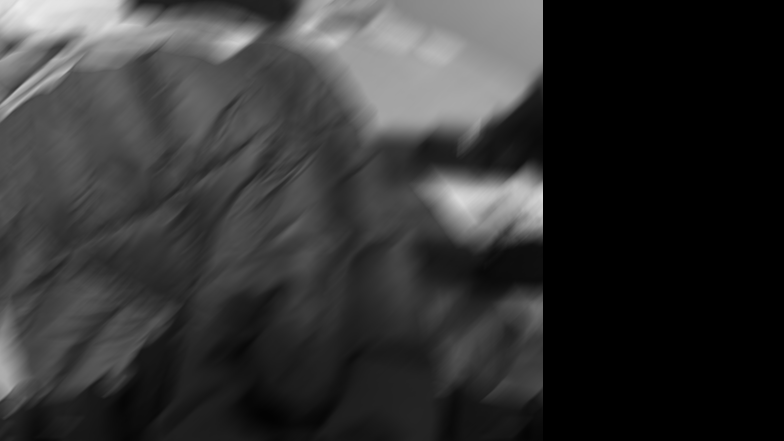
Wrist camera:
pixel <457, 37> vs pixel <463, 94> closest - Pixel <463, 94>.
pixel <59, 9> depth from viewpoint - 428 millimeters.
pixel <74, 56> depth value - 434 millimeters.
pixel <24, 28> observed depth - 400 millimeters.
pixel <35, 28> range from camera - 407 millimeters.
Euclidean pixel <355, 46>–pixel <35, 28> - 504 millimeters.
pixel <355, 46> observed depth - 505 millimeters.
